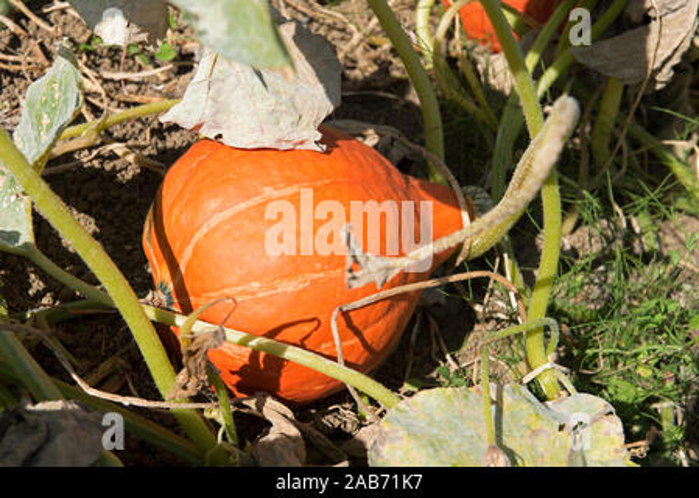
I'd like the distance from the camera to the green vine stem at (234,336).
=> 73.3 centimeters.
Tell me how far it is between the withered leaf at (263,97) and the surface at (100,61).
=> 26.0 centimeters.
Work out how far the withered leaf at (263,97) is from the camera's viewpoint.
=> 76.2 centimeters.
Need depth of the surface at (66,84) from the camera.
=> 74.4 centimeters.
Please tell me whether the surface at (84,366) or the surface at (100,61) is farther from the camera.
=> The surface at (100,61).
